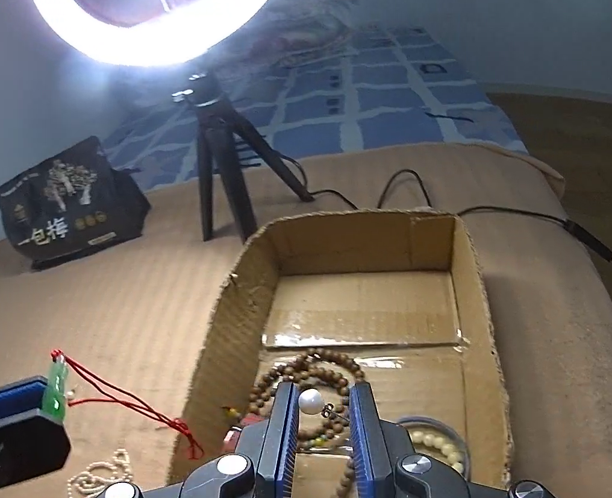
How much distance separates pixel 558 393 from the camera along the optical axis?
205mm

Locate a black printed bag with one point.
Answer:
(67, 204)

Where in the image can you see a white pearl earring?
[311,400]

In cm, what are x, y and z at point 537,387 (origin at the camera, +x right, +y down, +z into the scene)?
(16.5, 9.4, 21.4)

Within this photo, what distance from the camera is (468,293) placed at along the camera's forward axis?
0.242 metres

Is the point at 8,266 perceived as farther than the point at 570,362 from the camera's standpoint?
Yes

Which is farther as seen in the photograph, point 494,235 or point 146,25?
point 494,235

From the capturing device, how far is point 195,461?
18.8 centimetres

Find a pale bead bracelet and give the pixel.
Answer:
[437,442]

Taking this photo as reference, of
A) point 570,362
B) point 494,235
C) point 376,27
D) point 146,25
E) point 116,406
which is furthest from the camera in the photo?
point 376,27

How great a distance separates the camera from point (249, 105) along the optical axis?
79.2 centimetres

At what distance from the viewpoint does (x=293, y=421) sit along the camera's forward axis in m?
0.095

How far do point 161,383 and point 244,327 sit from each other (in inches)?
3.91

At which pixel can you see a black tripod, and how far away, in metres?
[231,180], 0.322 metres

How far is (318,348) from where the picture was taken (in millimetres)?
276

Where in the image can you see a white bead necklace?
(102,475)

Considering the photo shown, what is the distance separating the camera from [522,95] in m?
1.327

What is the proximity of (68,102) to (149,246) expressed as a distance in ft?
2.420

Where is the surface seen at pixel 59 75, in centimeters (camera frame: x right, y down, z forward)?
(-68.0, -50.5, 78.0)

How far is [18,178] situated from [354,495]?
562 mm

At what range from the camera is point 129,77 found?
96.9 centimetres

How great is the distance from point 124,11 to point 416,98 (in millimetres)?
544

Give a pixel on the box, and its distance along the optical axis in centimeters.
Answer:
[362, 240], 30.5 centimeters
